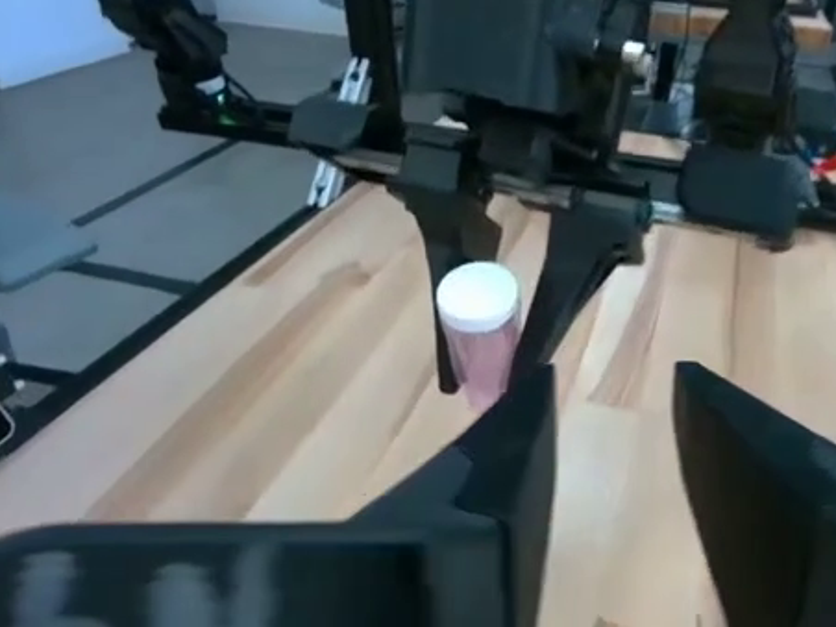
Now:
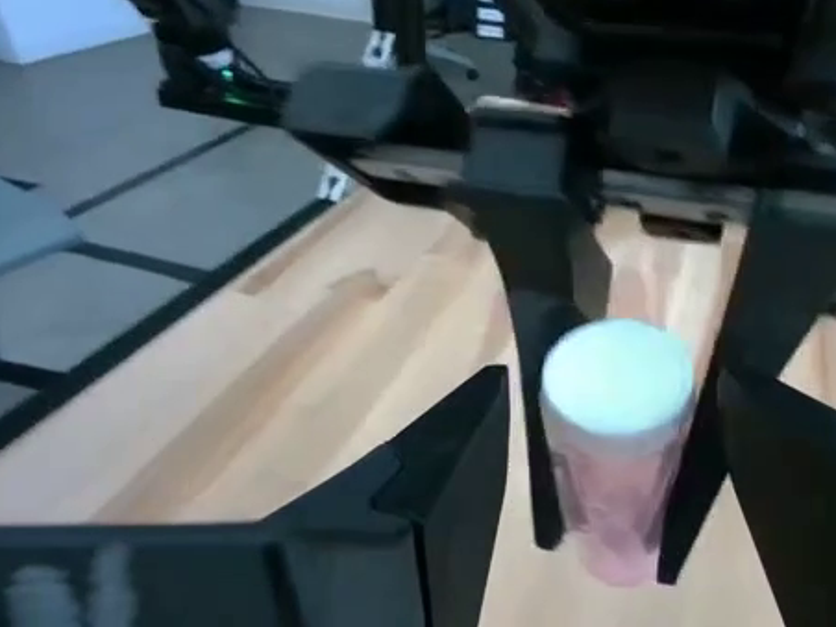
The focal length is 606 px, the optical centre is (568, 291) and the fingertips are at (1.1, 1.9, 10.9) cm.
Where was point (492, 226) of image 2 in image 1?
[417, 205]
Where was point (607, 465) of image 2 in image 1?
[477, 341]
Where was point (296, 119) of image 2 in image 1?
[294, 136]
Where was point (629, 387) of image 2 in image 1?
[486, 297]
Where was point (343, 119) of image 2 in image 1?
[326, 137]
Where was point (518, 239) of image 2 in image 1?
[433, 213]
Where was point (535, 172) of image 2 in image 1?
[442, 174]
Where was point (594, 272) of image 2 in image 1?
[481, 232]
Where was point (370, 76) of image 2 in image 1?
[345, 109]
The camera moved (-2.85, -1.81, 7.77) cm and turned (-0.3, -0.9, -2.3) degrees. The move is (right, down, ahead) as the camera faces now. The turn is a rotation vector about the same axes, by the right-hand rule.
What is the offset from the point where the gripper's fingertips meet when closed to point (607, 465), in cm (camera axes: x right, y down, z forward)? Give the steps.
Match in image 1: (477, 341)
Lens distortion: small
Without the rotation = (477, 341) rotated by (0.3, 0.9, 2.3) degrees = (485, 334)
Shift in y = 334 - 465 = -131 px
Pixels from centre = 334 - 291 = 43 px
Depth = (focal length · move down - pixels from centre · move ahead) / shift = (606 · (-1.81) - 43 · 7.77) / (-131) = (-1096.86 - 334.11) / (-131) = -1430.97 / (-131) = 10.9 cm
Right of the camera = (x - centre x) · depth / focal length = (607 - 568) · 10.9 / 606 = 0.7 cm
Down from the camera = (y - centre y) · depth / focal length = (465 - 291) · 10.9 / 606 = 3.1 cm
Offset = (right, down, depth) - fingertips = (0.7, 3.1, 10.9) - (1.1, 1.9, 10.9) = (-0.4, 1.2, 0.0) cm
Between the fingers? maybe
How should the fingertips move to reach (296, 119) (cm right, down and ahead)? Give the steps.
Match in image 1: (294, 136)
Lens distortion: small, but the shift is too small to rely on once the turn is undone
Estimated depth ≈ 13.1 cm
Right of the camera = (x - centre x) · depth / focal length = (296 - 568) · 13.1 / 606 = -5.9 cm
Down from the camera = (y - centre y) · depth / focal length = (119 - 291) · 13.1 / 606 = -3.7 cm
Offset = (right, down, depth) - fingertips = (-5.9, -3.7, 13.1) - (1.1, 1.9, 10.9) = (-7.0, -5.6, 2.2) cm
Between the fingers? no
